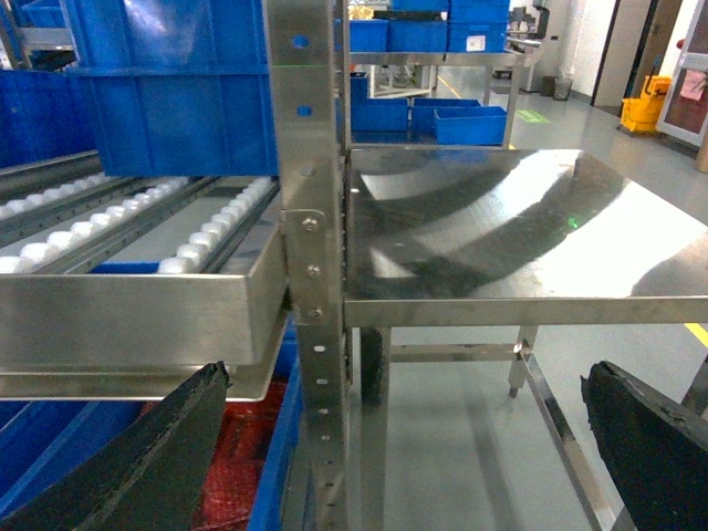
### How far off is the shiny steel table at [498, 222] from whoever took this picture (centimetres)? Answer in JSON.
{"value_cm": 68.3}

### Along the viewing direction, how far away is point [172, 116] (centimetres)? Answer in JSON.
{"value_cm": 70.8}

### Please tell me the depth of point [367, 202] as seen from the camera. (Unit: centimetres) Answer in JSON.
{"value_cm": 74.8}

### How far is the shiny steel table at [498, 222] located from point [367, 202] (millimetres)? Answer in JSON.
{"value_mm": 214}

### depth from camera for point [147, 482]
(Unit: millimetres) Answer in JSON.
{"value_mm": 68}

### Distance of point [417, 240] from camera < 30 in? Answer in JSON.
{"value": true}

